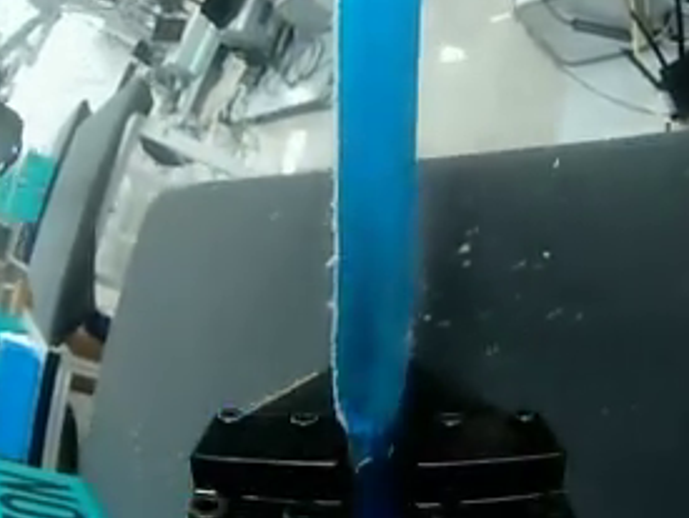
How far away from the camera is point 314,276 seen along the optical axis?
0.334 m

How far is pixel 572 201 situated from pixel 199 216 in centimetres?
40.0

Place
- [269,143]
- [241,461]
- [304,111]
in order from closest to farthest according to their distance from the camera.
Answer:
[241,461]
[304,111]
[269,143]

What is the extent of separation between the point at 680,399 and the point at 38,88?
13.241 ft

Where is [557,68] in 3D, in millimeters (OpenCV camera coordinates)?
(501, -439, 1112)

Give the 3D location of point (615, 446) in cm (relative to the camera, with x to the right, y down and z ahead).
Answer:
(9.4, 7.1, 16.4)

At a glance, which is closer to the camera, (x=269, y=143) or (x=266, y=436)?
(x=266, y=436)

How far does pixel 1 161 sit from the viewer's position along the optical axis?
0.843ft

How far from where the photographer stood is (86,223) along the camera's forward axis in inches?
45.76

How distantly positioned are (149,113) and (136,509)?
1.029 metres

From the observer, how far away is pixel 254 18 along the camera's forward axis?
2.116 meters

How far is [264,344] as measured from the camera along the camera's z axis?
358 millimetres

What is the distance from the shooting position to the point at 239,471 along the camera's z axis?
8.3cm

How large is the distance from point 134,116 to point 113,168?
0.139m

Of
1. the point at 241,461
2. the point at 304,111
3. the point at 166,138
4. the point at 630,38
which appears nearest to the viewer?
the point at 241,461

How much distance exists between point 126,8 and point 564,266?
3761 millimetres

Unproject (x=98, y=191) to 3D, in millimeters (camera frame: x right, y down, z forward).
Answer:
(-595, -146, 1174)

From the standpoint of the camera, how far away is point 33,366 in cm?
121.8

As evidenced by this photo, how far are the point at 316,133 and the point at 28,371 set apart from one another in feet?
4.081

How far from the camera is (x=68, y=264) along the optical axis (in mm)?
1148

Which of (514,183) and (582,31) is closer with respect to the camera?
(514,183)

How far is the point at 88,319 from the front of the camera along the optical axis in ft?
3.927

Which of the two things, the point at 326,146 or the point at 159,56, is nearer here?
the point at 326,146
